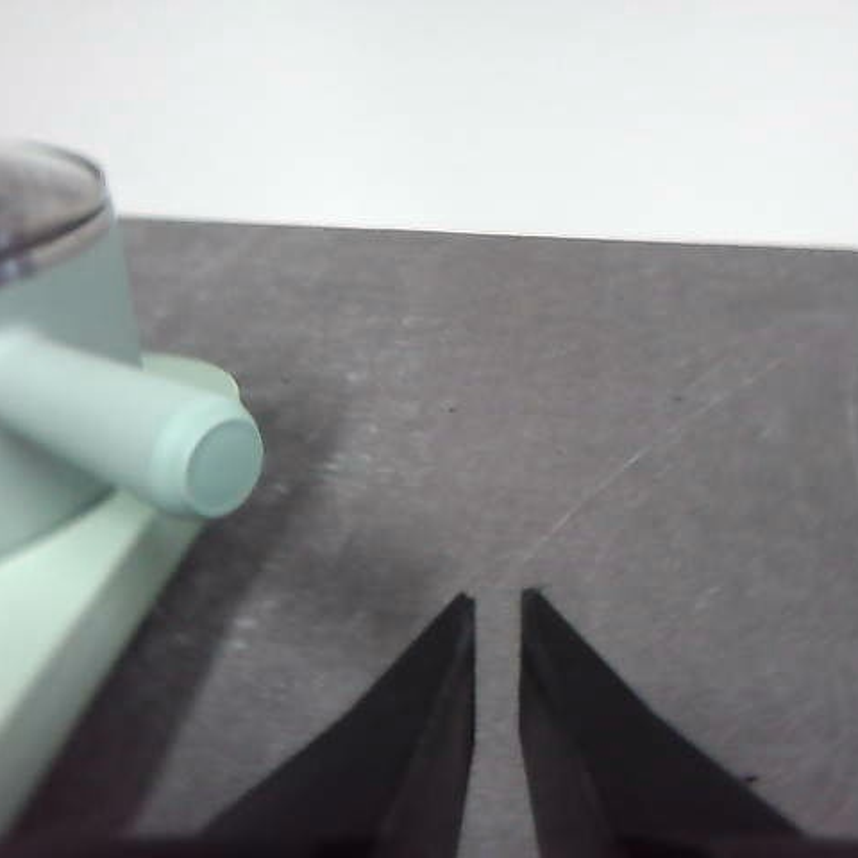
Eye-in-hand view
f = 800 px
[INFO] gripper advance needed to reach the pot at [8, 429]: 11.2 cm
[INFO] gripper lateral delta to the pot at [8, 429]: left: 14.0 cm
